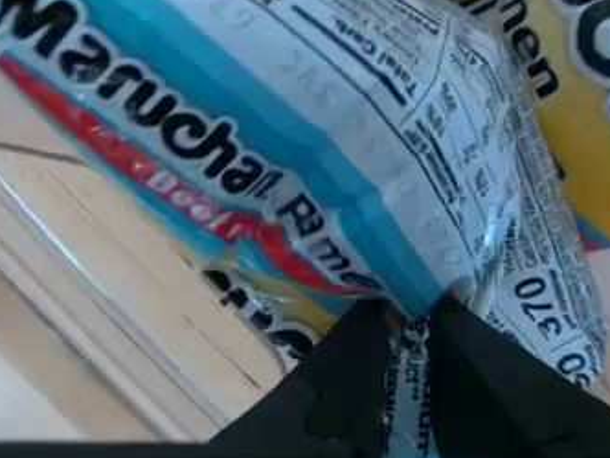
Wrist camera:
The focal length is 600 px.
Tell me the distance between the camera and the blue noodle packet at (x=287, y=91). [inches] Return JSON. Answer: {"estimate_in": 3.1}
Along the viewing direction, how far away is pixel (x=484, y=442) (inches)? Return JSON. Answer: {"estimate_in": 2.8}
Guess how far pixel (x=515, y=234) is from the lens. [inches] Return JSON. Answer: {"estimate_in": 3.9}
I want to know how far pixel (x=366, y=214) is from the camera. [inches] Return JSON. Answer: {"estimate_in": 3.3}
Pixel (x=489, y=359): more than 7 in from the lens or not? Return JSON. Answer: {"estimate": false}
How far away does pixel (x=440, y=276) sit from the point where this was shot (inches)? Return JSON. Answer: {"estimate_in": 3.5}
Checking: how far is pixel (x=462, y=289) from my camera right now (inches)? Return JSON. Answer: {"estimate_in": 3.6}
